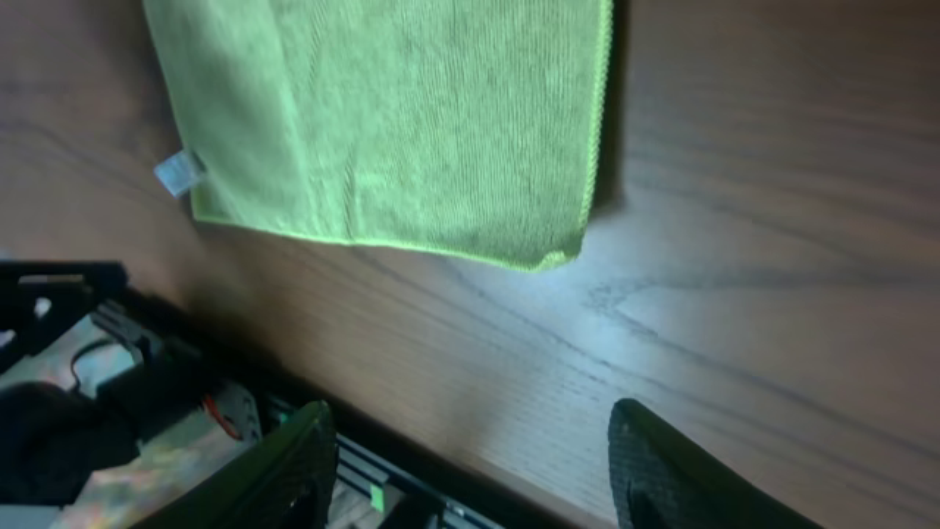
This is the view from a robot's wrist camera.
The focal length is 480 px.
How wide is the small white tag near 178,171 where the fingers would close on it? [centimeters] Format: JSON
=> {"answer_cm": 2.5}
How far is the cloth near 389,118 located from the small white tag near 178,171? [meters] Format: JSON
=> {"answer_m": 0.186}
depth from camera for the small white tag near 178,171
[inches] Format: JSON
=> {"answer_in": 13.0}
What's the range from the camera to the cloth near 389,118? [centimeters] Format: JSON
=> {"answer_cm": 23.9}
